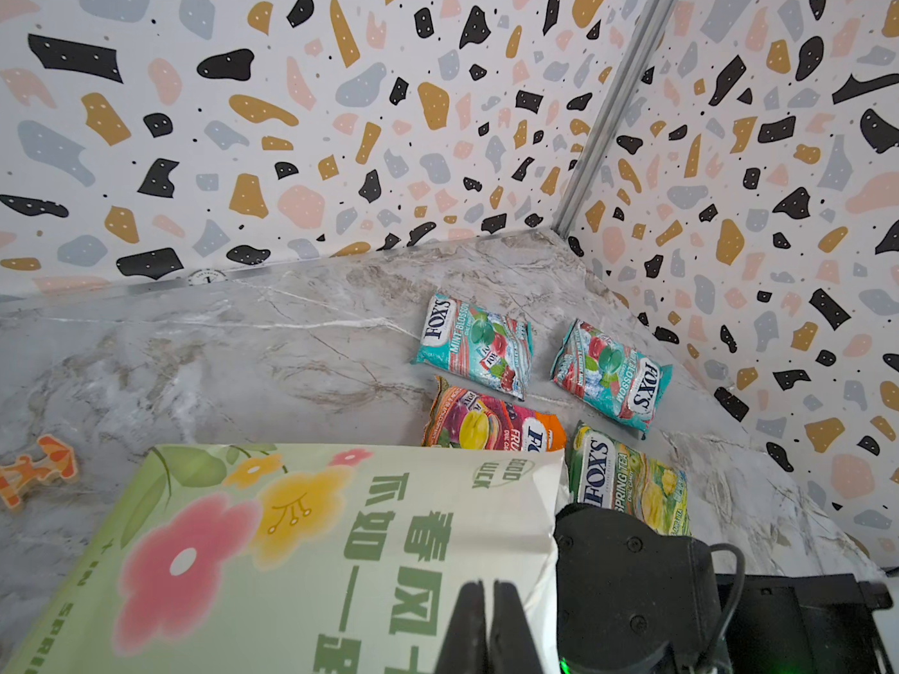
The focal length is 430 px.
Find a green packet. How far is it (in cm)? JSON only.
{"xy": [620, 480], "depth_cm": 46.9}
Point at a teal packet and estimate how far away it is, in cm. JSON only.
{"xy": [474, 343], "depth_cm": 52.5}
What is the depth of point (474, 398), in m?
0.475
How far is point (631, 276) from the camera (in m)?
0.800
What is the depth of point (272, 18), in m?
0.405
